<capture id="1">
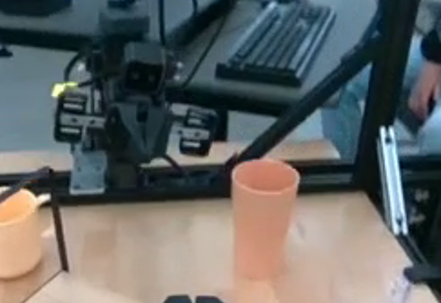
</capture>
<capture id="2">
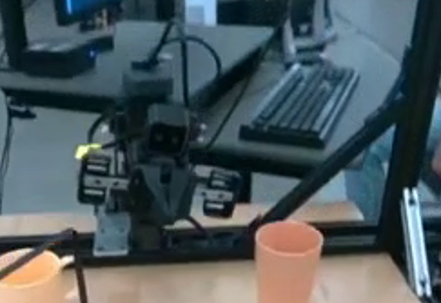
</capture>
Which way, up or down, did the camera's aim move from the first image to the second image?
Up.
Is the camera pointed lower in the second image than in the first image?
No.
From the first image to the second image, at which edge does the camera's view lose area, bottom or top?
Bottom.
